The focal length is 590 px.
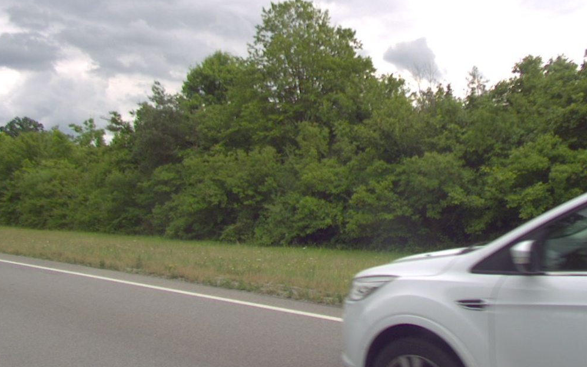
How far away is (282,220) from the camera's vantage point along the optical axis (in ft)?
79.0

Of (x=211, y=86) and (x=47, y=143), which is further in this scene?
(x=47, y=143)

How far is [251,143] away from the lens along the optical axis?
32.8 metres

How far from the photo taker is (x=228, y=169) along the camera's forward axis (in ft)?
90.6

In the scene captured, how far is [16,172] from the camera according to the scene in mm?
46793

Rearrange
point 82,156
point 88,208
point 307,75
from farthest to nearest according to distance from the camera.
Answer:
point 82,156 → point 88,208 → point 307,75

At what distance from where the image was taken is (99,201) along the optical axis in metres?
36.7

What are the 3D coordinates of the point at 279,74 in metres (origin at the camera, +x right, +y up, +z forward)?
(-0.70, 5.41, 30.07)

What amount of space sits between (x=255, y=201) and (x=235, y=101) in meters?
9.84

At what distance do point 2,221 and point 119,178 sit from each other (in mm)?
20474

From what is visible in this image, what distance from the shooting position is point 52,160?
177 feet

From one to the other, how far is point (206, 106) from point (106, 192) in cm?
902

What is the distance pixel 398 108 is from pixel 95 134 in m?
33.8

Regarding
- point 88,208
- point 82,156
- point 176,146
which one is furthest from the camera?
point 82,156

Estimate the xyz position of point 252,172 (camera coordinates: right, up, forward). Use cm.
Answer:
(-177, 47, 2606)

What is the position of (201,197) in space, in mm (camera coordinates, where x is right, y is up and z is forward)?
(-4021, -574, 26226)

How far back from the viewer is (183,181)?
102ft

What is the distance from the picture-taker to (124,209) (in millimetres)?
34088

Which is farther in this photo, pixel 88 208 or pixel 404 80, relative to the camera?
pixel 88 208

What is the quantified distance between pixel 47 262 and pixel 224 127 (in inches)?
729

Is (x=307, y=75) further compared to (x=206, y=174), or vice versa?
(x=307, y=75)

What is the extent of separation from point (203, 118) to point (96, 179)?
14.1 meters

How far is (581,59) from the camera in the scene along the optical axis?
65.7 ft
